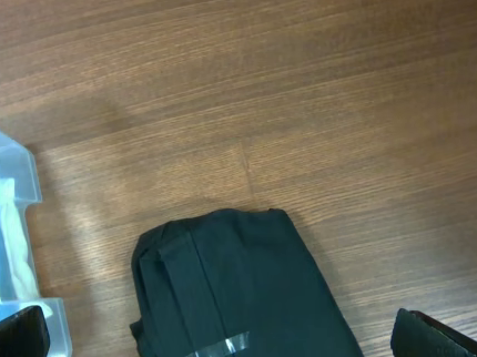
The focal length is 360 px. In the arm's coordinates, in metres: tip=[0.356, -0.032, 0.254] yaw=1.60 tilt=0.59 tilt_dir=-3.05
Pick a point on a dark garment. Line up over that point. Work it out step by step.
Dark garment: pixel (227, 277)
Where the gripper would land: (238, 274)
Error right in the picture ≈ -0.009 m
Error up in the picture ≈ -0.003 m
Picture right, in the arm's axes = (cos(yaw), sin(yaw)) = (cos(1.60), sin(1.60)) = (-0.029, 1.000)
Picture up, in the arm's axes = (-sin(yaw), cos(yaw)) = (-1.000, -0.029)
Move = error right × picture right + error up × picture up = -0.009 × (-0.029, 1.000) + (-0.003) × (-1.000, -0.029) = (0.003, -0.009) m
New position = tip + move = (0.356, -0.032) + (0.003, -0.009) = (0.359, -0.041) m
Distance to move = √(0.003² + (-0.009)²) = 0.009 m
Lined up before the move (within 0.02 m)? 0.009 < 0.02, so yes
